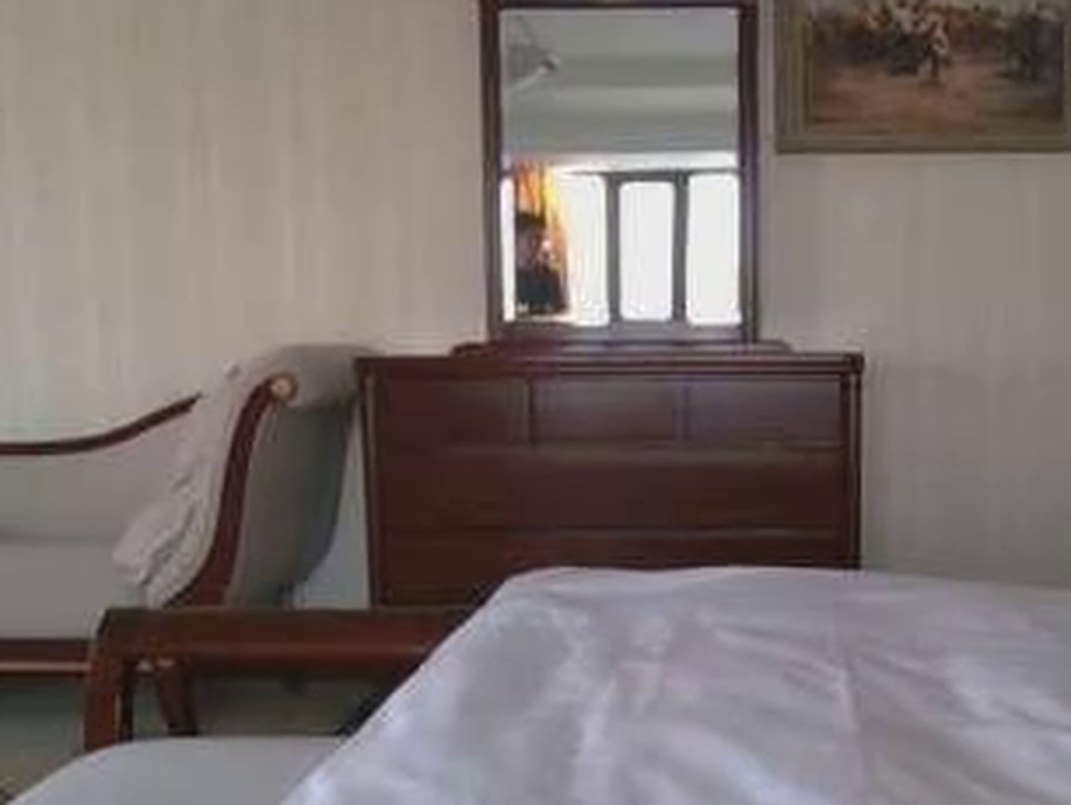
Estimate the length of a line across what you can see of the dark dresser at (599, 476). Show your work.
Actual size ≈ 112.1 cm
Opposite edges: (365, 476), (859, 476)
Apparent size = 859 - 365 = 494 px
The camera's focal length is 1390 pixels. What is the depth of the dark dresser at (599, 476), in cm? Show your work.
Depth = focal length * actual size / apparent size = 1390 * 112.1 / 494 = 315.4 cm
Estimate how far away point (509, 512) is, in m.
3.151
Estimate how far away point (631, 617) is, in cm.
146.4
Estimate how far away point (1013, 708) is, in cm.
111.3
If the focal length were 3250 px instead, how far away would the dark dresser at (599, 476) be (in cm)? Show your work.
Depth = focal length * actual size / apparent size = 3250 * 112.1 / 494 = 737.5 cm
